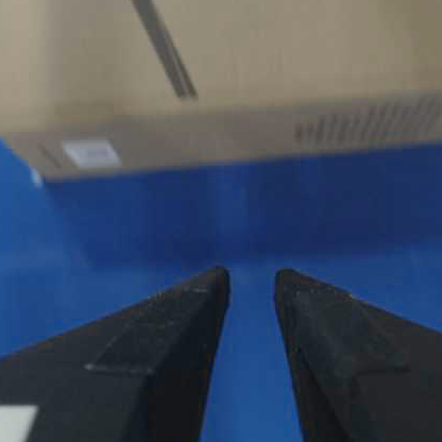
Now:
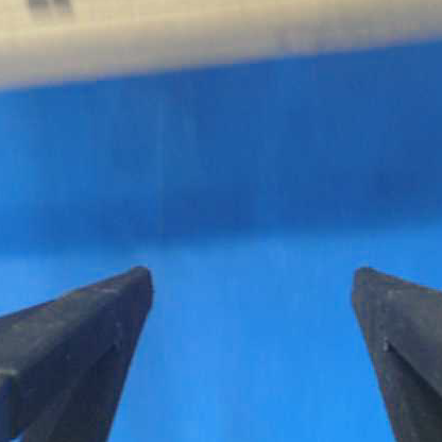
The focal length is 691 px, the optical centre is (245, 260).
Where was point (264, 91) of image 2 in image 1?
[287, 175]
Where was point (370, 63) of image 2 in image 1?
[350, 160]
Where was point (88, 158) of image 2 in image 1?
[180, 211]
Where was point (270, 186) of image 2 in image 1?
[291, 230]
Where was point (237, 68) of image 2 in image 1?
[272, 162]
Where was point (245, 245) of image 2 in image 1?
[275, 267]
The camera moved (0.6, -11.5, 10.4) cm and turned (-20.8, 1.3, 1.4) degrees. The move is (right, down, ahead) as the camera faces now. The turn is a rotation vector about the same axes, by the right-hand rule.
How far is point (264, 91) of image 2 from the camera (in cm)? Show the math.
In image 1: (287, 175)
Lens distortion: small
Without the rotation = (287, 175) rotated by (20.8, -1.3, -1.4) degrees = (270, -105)
Parallax in y = -105 - 91 = -196 px
Pixels from centre = -105 - 260 = -365 px
Depth = (focal length * move down - pixels from centre * move ahead) / parallax = (691 * (-11.5) - (-365) * 10.4) / (-196) = (-7946.5 - (-3796)) / (-196) = -4150.5 / (-196) = 21.2 cm
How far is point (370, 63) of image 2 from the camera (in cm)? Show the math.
In image 1: (350, 160)
Lens distortion: small
Without the rotation = (350, 160) rotated by (20.8, -1.3, -1.4) degrees = (340, -126)
Parallax in y = -126 - 63 = -189 px
Pixels from centre = -126 - 260 = -386 px
Depth = (focal length * move down - pixels from centre * move ahead) / parallax = (691 * (-11.5) - (-386) * 10.4) / (-189) = (-7946.5 - (-4014.4)) / (-189) = -3932.1 / (-189) = 20.8 cm
